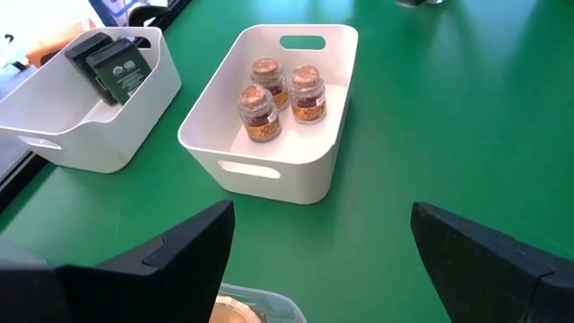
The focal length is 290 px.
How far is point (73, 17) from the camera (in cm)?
279.5
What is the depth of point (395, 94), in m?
0.364
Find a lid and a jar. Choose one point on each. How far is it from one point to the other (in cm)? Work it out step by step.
Lid: at (306, 77), depth ≈ 30.9 cm
Jar: at (257, 108), depth ≈ 30.4 cm
Offset across the image ≈ 6.1 cm
Depth offset = 30.9 - 30.4 = 0.5 cm
Total distance = √(offset across the image² + depth offset²) = √(6.1² + 0.5²) = 6.1 cm
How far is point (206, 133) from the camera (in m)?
0.298
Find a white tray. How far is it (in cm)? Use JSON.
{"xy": [278, 170], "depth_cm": 23.9}
